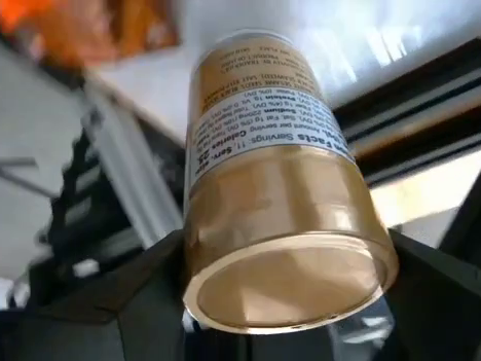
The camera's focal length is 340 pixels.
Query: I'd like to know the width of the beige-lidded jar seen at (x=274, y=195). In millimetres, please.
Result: 56 mm
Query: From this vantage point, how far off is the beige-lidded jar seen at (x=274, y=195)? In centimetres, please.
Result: 8.7 cm
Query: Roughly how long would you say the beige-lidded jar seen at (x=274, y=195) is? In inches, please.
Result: 4.3 in
